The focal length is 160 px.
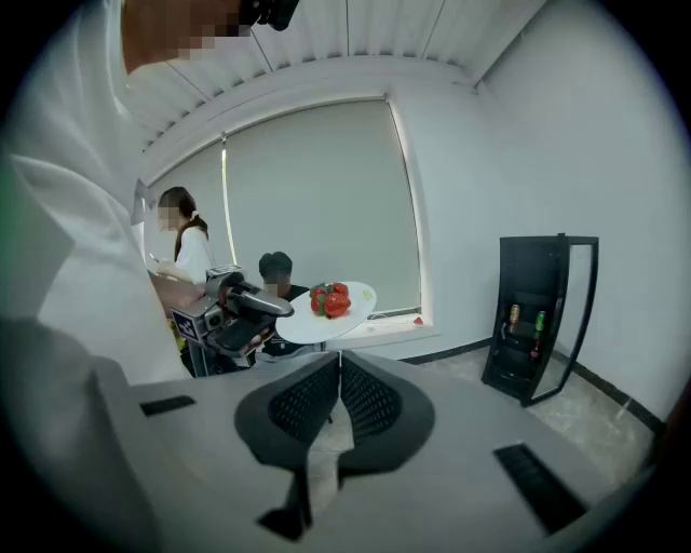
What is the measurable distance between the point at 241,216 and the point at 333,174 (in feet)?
2.979

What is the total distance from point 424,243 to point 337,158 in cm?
102.1

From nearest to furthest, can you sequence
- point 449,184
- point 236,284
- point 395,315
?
1. point 236,284
2. point 449,184
3. point 395,315

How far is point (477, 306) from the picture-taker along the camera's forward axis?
1.228m

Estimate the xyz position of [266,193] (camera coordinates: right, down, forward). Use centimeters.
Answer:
(-69.9, -71.0, 126.6)

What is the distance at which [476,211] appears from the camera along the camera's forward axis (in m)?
1.102

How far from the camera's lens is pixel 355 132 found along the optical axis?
1.154m

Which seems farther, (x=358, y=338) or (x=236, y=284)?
(x=358, y=338)

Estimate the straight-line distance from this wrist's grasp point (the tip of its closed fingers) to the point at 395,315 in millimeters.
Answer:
1468

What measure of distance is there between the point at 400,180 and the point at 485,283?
3.846 ft

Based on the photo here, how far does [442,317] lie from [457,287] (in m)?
0.280

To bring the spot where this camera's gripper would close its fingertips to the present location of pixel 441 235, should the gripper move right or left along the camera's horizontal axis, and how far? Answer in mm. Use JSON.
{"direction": "right", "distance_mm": 756}

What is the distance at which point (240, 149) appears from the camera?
3.851 feet

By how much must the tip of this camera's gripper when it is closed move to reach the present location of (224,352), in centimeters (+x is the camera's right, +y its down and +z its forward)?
(-16.9, 6.0, 8.3)

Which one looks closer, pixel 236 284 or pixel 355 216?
pixel 236 284

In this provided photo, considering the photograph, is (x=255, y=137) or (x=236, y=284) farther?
(x=255, y=137)

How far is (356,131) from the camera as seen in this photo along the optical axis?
1.152 meters

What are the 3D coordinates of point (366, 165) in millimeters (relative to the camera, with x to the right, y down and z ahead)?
(175, -913, 1215)

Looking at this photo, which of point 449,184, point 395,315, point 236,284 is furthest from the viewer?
point 395,315

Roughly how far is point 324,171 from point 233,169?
2.952ft

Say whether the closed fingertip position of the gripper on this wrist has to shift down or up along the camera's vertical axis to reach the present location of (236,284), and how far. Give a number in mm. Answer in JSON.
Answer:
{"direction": "up", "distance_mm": 36}

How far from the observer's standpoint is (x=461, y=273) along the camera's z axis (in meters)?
1.192

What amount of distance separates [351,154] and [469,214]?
1.101 meters

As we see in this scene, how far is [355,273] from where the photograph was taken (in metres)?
1.387

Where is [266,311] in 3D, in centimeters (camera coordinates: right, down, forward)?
(-11.8, 5.5, 22.5)

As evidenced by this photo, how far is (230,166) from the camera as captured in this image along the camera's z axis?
1.207 meters

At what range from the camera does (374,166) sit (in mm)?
1215
